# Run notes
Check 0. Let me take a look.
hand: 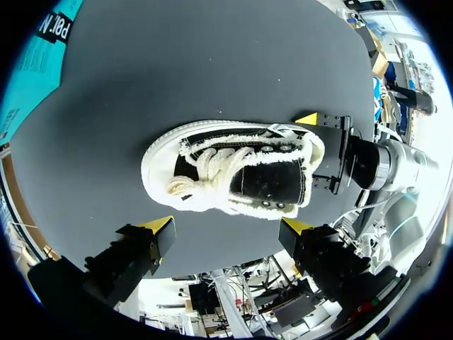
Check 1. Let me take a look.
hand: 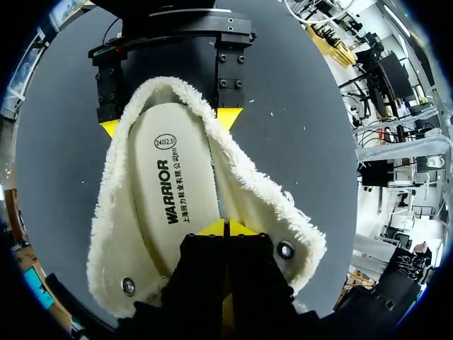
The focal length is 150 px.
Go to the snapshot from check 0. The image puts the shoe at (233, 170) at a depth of 13 centimetres.
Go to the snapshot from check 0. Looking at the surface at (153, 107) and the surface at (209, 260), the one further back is the surface at (209, 260).
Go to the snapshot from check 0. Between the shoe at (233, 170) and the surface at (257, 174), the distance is 2 centimetres.
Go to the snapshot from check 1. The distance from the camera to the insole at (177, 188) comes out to 10 centimetres.
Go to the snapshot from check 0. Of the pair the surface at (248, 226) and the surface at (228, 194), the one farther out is the surface at (248, 226).
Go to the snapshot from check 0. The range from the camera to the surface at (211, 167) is 13 centimetres.
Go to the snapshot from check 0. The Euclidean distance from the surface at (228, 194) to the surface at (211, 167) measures 3 centimetres.
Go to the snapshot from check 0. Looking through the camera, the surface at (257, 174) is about 13 centimetres away.
